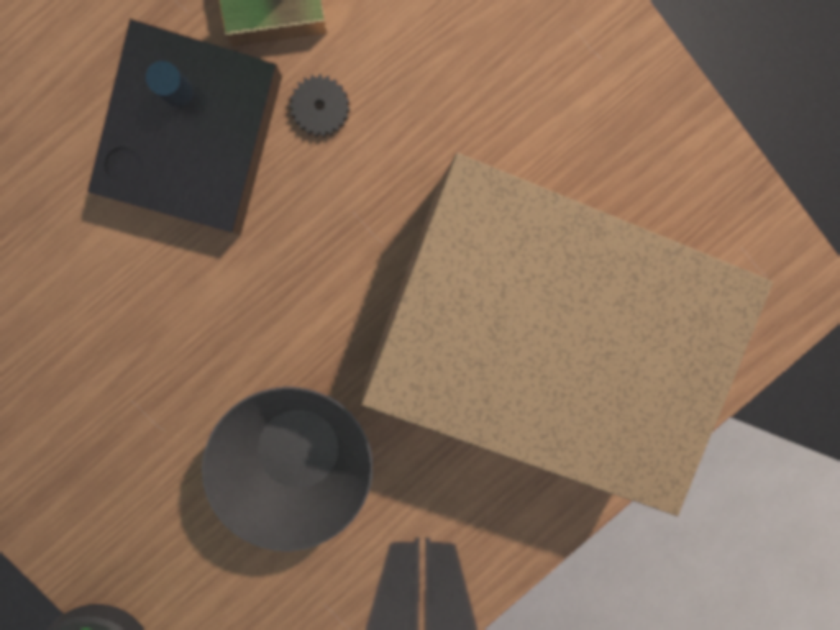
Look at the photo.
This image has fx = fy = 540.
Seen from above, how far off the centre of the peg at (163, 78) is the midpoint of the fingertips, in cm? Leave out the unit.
24.3
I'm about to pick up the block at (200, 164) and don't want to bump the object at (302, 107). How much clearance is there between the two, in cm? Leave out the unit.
1.2
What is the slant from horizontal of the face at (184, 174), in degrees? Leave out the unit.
0
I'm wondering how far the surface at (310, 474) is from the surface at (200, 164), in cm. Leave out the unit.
26.0
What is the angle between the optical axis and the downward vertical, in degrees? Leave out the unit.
6
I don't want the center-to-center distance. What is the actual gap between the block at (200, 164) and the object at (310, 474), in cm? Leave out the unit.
12.2
